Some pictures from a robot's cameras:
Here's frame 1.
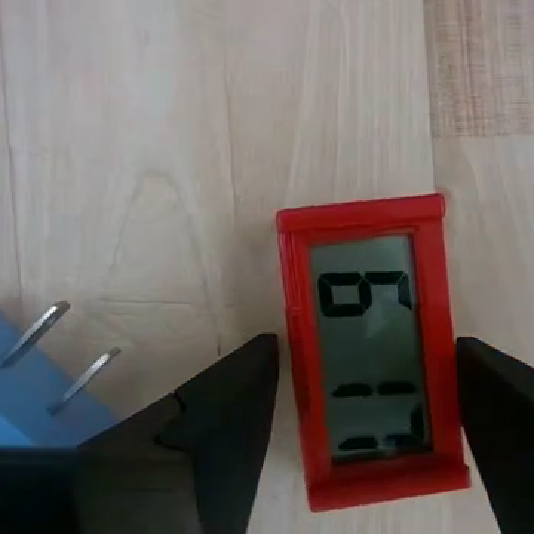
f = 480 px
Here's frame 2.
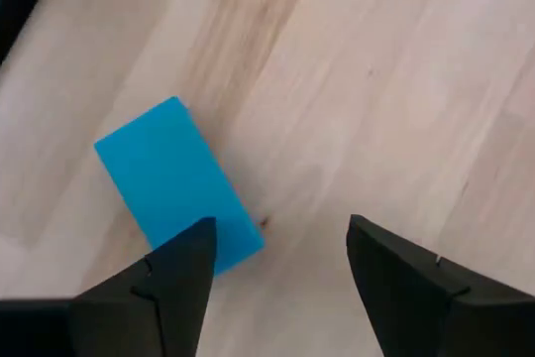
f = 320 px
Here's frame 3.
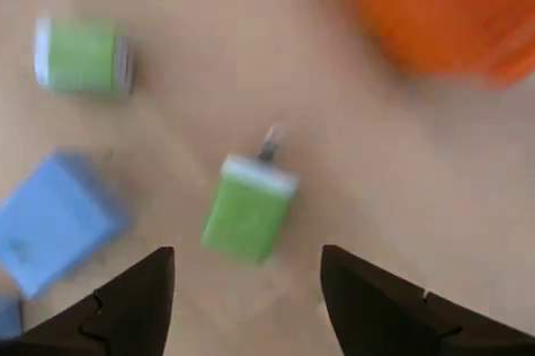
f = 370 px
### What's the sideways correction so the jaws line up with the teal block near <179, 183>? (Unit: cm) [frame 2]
left 3.6 cm

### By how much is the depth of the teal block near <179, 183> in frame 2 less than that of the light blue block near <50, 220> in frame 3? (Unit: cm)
4.6 cm

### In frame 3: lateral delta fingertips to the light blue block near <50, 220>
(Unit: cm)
left 8.3 cm

